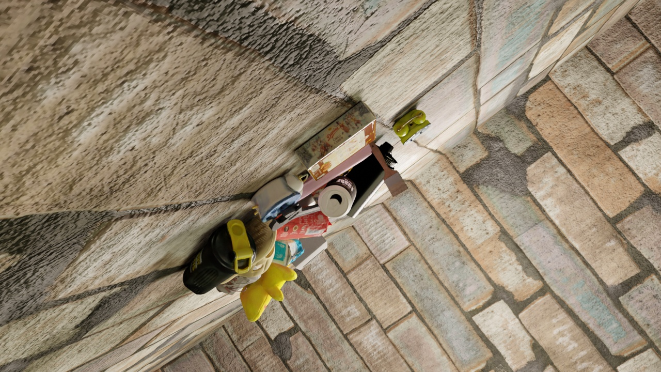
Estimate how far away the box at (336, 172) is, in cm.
103.9
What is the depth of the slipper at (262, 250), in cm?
103.9
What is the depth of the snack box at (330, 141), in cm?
85.3
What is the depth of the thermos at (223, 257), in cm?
95.6
